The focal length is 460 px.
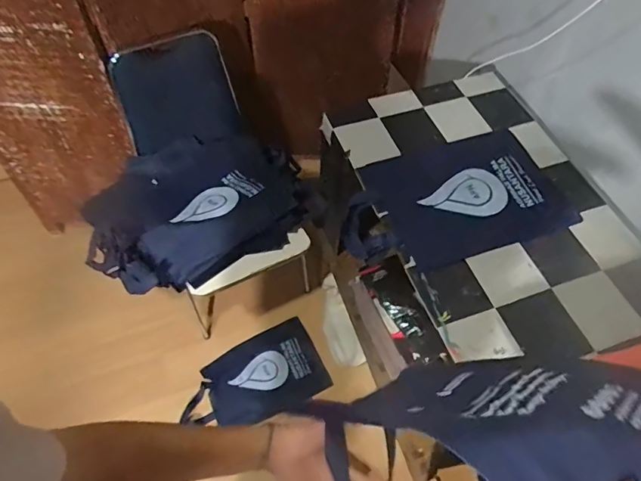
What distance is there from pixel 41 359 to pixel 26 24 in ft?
3.707

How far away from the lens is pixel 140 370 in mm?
1647

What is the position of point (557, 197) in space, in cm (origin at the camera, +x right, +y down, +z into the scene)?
(54.5, -10.0, 106.4)

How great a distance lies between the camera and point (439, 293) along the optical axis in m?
0.918

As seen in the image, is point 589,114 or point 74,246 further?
point 74,246

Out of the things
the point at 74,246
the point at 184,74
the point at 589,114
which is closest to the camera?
the point at 589,114

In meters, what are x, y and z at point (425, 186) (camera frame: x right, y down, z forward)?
(0.245, -0.126, 1.074)

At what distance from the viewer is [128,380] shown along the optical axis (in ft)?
5.344

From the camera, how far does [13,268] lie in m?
1.846

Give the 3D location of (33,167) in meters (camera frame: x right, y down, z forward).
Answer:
(-1.010, -0.257, 1.627)

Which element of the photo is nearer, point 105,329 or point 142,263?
point 142,263

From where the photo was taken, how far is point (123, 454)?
476 millimetres

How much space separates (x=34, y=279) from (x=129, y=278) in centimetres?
86.0

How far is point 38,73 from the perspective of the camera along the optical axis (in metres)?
1.276

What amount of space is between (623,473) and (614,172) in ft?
3.259

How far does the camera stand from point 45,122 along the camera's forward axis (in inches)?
56.66

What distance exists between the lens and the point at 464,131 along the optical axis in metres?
1.216

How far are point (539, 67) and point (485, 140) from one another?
0.297 m

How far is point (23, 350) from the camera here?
5.572 ft

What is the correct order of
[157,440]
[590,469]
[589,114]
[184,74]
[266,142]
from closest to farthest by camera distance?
1. [590,469]
2. [157,440]
3. [589,114]
4. [184,74]
5. [266,142]

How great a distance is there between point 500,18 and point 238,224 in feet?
3.540

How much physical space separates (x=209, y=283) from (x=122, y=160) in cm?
60.1

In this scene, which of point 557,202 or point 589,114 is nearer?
point 557,202
